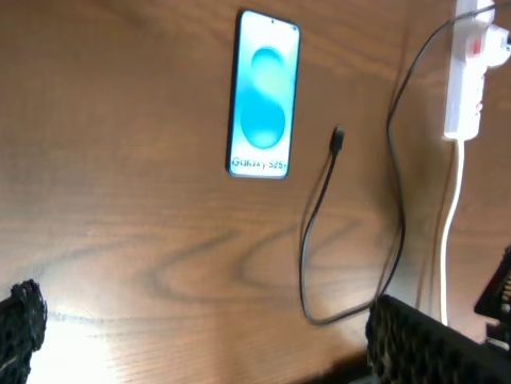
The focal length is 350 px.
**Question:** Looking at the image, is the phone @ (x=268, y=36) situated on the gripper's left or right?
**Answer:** Going by the photo, right.

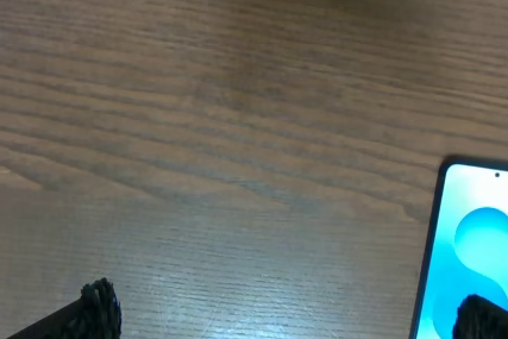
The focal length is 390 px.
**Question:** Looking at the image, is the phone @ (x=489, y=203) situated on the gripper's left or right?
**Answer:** Going by the photo, right.

